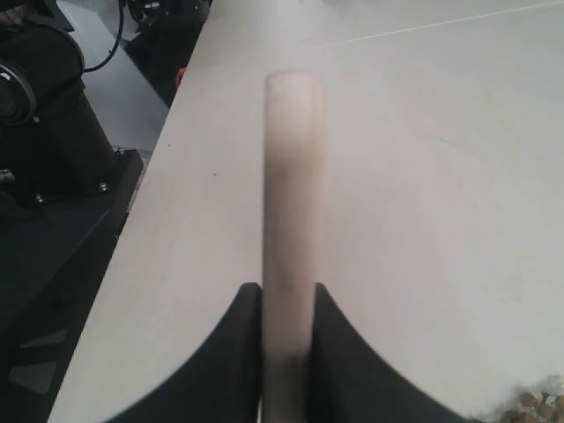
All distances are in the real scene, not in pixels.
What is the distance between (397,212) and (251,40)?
603 mm

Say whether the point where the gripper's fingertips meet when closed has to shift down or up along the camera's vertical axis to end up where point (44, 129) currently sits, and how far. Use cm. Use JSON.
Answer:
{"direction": "up", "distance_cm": 9.4}

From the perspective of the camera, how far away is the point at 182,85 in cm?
74.0

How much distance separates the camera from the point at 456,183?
41.4 cm

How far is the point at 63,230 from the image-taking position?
0.435 m

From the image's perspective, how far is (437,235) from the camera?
0.366 meters

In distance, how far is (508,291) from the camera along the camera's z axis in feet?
1.027

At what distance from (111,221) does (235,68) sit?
0.420m

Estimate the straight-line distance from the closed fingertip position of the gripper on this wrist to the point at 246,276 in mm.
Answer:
251

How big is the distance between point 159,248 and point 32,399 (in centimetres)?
22.1

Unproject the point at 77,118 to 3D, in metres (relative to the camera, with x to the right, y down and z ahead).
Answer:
(-0.205, -0.077, 0.440)

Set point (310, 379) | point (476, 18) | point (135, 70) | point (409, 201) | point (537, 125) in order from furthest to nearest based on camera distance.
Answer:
point (135, 70), point (476, 18), point (537, 125), point (409, 201), point (310, 379)

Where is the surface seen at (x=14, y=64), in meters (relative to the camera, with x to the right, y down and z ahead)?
(-0.231, -0.113, 0.380)

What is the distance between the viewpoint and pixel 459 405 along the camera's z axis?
0.257 metres

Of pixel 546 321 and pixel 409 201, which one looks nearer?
pixel 546 321

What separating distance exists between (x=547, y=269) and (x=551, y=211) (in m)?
0.066

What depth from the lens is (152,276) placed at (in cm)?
38.6

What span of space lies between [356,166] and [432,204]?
0.096 metres

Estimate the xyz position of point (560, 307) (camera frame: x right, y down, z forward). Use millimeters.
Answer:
(189, 76, 296)

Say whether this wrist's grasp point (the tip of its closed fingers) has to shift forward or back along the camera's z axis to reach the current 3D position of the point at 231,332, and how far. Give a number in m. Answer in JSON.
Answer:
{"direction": "back", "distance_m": 0.032}

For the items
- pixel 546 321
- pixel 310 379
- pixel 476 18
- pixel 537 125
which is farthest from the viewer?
pixel 476 18

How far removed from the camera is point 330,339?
8.6 cm

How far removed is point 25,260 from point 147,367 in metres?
0.194

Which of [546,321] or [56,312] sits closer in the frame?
[546,321]

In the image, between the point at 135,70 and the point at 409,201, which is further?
the point at 135,70

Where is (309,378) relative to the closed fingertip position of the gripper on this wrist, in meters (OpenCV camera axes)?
(0.007, 0.007, -0.027)

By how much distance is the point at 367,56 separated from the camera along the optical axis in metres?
0.697
